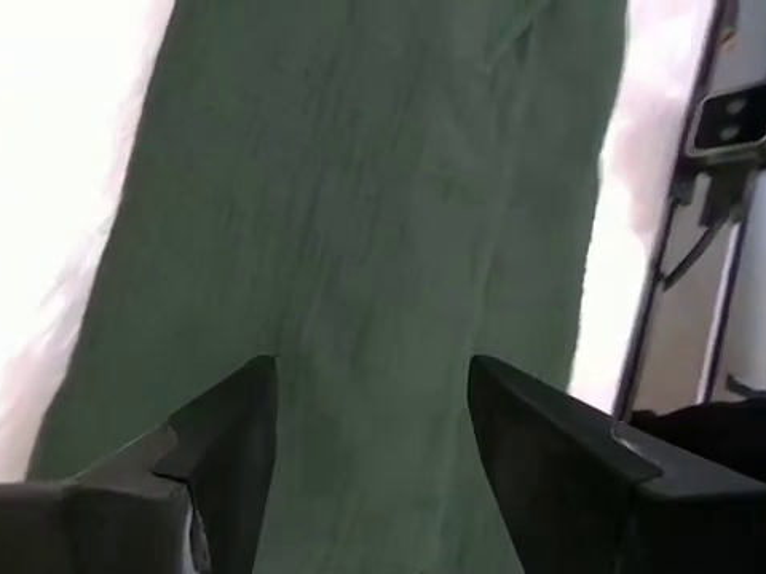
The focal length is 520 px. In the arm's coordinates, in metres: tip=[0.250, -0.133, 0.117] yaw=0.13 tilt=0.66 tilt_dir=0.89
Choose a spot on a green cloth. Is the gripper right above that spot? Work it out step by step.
Green cloth: pixel (353, 192)
Spot straight below the gripper: (225, 363)
Offset right in the image ≈ 0.054 m
Offset up in the image ≈ 0.072 m
Image right, in the arm's axes = (cos(yaw), sin(yaw)) = (cos(0.13), sin(0.13)) = (0.992, 0.130)
Image up, in the arm's axes = (-sin(yaw), cos(yaw)) = (-0.130, 0.992)
Move = offset right * image right + offset up * image up = 0.054 * (0.992, 0.130) + 0.072 * (-0.130, 0.992) = (0.044, 0.078) m
Goal = tip + move = (0.250, -0.133) + (0.044, 0.078) = (0.294, -0.055) m
Distance to move = sqrt(0.044^2 + 0.078^2) = 0.090 m
Lined up (within 0.02 m)? 0.090 >= 0.02, so no
